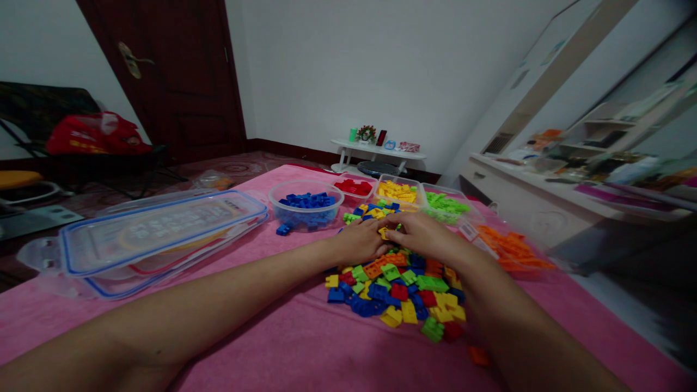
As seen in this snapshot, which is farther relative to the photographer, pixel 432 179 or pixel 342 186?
pixel 432 179

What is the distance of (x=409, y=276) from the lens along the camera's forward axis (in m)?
0.24

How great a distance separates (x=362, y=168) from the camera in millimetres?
1201

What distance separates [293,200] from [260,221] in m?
0.09

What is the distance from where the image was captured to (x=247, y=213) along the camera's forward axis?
13.18 inches

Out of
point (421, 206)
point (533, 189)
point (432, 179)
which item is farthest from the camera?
point (432, 179)

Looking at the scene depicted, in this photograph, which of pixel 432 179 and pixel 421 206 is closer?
pixel 421 206

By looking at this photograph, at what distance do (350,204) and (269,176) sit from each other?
32.4cm

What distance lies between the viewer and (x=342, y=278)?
9.68 inches

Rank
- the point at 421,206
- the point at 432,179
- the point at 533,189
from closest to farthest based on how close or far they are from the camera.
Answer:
the point at 421,206 → the point at 533,189 → the point at 432,179

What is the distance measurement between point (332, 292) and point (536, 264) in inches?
13.78

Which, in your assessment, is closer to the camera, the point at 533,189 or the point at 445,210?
the point at 445,210

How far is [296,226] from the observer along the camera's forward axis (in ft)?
1.12

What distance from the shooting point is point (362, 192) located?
48.4cm

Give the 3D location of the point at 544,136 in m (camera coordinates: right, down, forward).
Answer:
(1.217, -0.467, 1.016)

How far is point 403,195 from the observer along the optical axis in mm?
542

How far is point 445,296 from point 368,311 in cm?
11.4

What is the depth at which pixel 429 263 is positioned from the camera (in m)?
0.27

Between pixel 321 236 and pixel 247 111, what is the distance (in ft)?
8.56

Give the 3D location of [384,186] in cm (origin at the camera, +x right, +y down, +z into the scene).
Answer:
(14.3, -4.0, 60.1)

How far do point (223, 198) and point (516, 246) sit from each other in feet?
2.06

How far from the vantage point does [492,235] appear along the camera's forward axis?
1.154ft

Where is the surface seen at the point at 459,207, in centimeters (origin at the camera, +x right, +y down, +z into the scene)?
(34.3, 5.1, 50.0)
